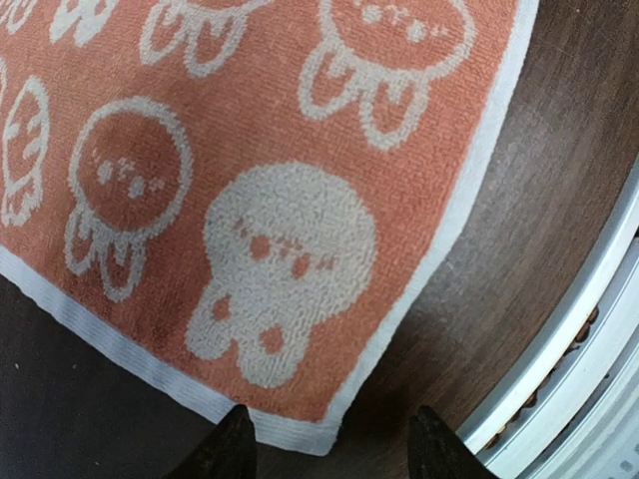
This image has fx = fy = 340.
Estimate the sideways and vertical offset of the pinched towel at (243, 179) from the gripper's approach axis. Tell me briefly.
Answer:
Move the gripper 2.6cm to the left and 6.7cm up.
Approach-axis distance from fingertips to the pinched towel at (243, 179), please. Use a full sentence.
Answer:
Moving straight along its axis, the tool tip reaches the level of the pinched towel at (243, 179) after 3.0cm.
